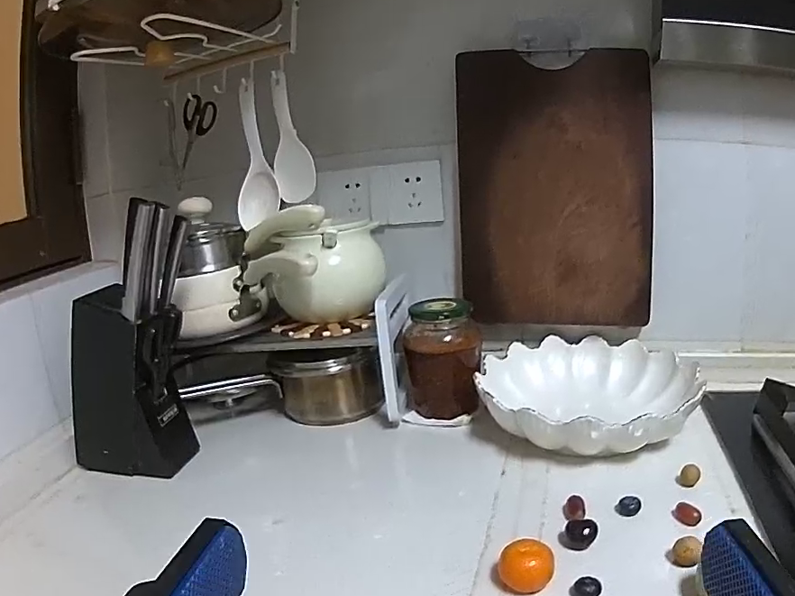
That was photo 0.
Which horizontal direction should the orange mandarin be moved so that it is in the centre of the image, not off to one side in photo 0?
Left

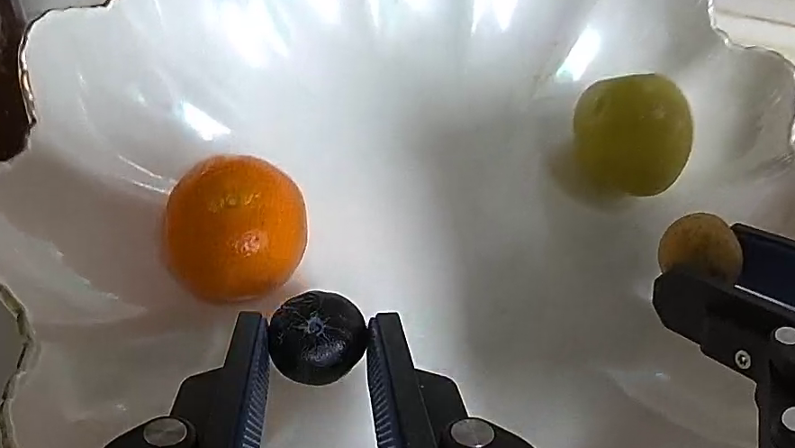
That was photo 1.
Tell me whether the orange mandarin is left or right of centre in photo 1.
Left

